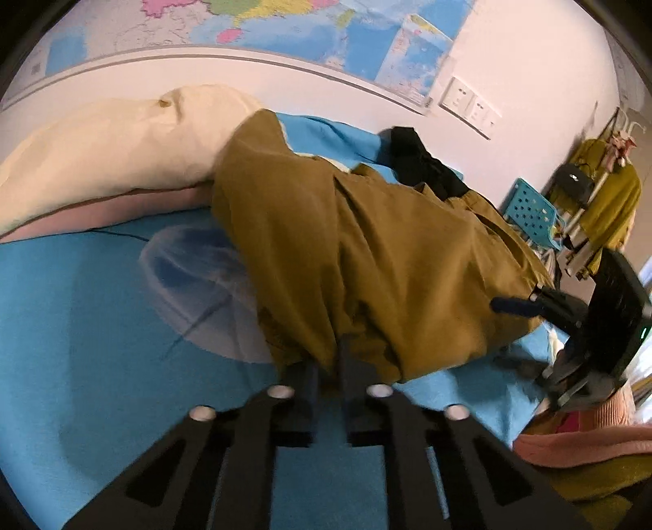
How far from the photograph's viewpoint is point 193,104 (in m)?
0.176

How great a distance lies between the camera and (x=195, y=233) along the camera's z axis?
0.594 ft

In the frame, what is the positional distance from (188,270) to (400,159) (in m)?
0.425

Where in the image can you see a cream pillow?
(110, 146)

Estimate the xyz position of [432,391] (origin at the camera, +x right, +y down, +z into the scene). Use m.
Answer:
(0.082, 0.088, 0.164)

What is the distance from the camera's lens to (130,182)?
0.133 meters

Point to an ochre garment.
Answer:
(387, 252)

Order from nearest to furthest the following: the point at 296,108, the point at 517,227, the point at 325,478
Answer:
the point at 325,478, the point at 296,108, the point at 517,227

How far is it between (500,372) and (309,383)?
0.751ft

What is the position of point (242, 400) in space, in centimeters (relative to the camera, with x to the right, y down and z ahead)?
(-4.7, 7.0, 12.4)

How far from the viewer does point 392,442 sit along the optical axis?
0.176 ft

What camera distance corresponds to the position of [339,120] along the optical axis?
1.322ft

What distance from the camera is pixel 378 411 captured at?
2.76 inches

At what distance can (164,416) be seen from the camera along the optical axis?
0.323ft

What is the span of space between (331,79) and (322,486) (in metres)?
0.507

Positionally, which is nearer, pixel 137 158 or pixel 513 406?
pixel 137 158

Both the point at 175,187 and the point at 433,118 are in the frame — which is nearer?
the point at 175,187

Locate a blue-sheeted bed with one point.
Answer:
(82,326)

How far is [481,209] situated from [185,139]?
1.540ft

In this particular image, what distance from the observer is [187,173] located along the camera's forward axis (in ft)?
0.537
